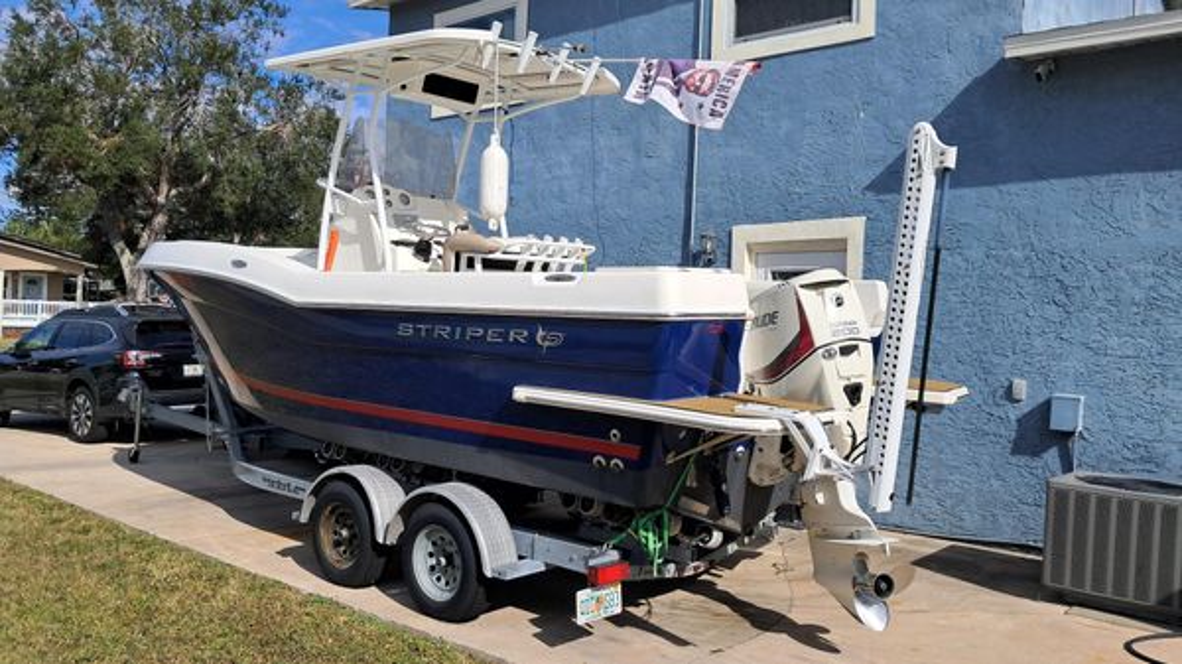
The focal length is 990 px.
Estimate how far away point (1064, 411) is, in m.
6.875
